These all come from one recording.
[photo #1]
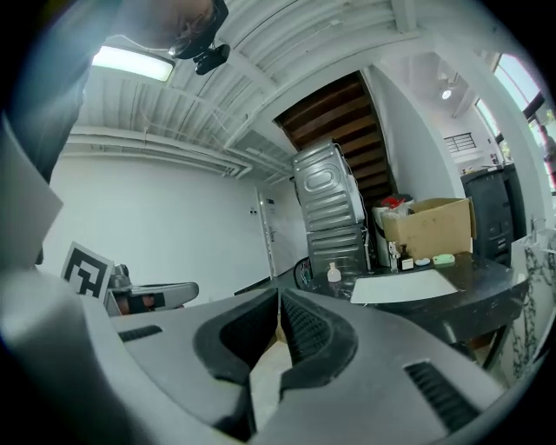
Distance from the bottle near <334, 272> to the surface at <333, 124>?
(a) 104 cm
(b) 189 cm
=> b
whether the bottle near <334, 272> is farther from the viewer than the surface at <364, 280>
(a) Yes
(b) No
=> a
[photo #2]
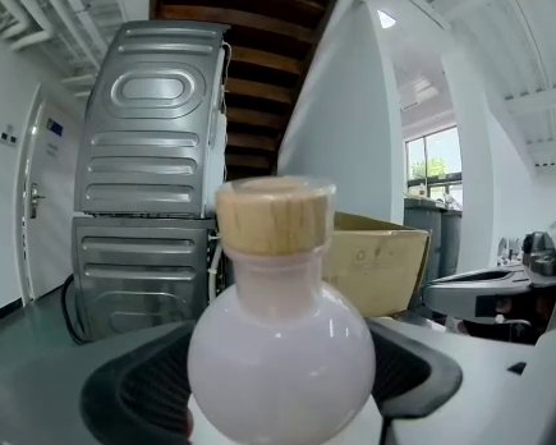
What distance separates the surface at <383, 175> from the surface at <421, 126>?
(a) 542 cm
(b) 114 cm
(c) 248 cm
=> a
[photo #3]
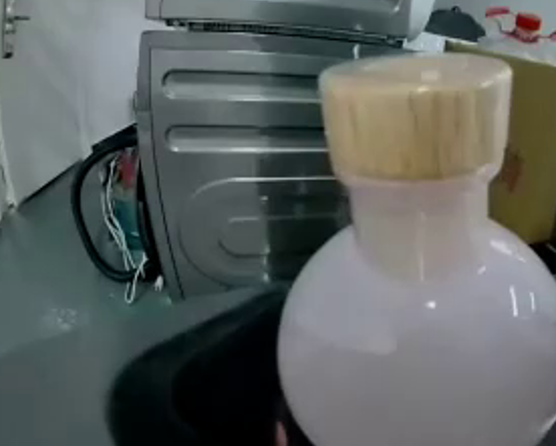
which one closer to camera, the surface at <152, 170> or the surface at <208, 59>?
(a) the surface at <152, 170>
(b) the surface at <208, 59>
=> b
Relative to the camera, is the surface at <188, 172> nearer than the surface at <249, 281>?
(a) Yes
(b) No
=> a
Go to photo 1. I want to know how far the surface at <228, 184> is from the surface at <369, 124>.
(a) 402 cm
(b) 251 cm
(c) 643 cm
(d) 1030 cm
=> b
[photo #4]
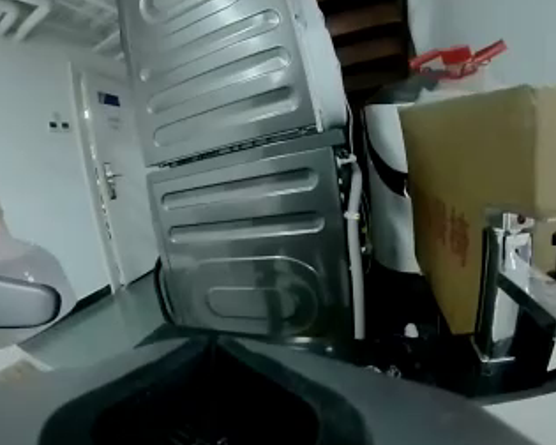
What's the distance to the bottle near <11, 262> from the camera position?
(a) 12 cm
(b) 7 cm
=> a
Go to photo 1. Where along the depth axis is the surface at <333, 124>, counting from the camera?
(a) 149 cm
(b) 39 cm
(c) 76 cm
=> a
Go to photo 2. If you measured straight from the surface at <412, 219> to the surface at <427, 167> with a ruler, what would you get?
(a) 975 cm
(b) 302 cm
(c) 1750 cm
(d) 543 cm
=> d
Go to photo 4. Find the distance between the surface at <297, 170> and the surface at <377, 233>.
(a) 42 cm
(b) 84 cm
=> b
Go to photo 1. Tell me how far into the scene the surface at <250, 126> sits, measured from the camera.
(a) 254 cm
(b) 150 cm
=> b
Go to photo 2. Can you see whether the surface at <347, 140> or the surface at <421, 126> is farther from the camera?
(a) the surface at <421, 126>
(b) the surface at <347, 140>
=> a
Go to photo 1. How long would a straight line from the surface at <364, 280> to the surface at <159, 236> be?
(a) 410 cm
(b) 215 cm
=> b
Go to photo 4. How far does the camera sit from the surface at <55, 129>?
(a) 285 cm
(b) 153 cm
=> b
